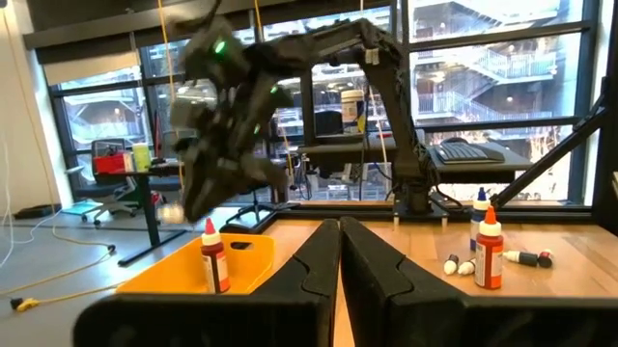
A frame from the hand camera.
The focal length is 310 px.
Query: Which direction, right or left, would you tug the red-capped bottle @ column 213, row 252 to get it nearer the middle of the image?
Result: right
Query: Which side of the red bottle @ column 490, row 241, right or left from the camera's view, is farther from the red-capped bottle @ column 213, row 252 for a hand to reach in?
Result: right
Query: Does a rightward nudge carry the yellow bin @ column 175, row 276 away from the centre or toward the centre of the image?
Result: toward the centre
